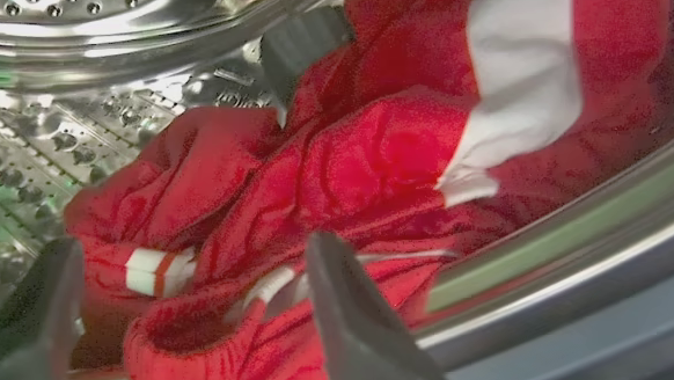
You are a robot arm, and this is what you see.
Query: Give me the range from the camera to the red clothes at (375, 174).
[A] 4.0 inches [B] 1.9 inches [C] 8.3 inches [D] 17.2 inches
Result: C
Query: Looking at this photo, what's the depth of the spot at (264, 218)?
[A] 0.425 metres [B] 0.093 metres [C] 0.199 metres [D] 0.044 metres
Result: C
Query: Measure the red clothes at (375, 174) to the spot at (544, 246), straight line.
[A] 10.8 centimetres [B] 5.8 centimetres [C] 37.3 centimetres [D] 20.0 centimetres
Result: B
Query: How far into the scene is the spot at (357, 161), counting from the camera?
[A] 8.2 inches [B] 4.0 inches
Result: A
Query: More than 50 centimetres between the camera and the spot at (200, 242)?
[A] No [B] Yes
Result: A
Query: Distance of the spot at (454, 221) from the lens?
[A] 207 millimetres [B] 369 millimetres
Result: A
